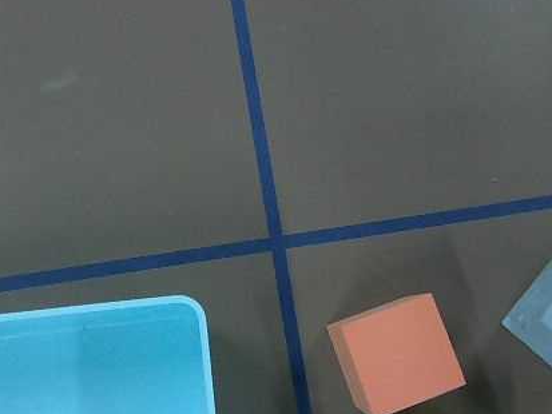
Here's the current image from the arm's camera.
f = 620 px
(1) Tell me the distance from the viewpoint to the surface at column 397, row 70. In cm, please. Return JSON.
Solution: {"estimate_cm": 48.2}
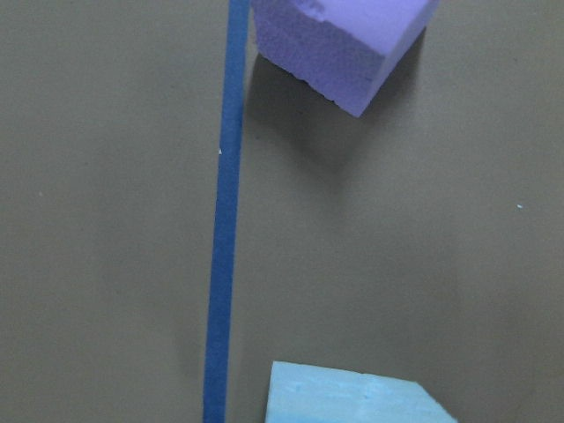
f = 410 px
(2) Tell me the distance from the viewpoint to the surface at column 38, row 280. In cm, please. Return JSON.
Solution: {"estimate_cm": 18.2}
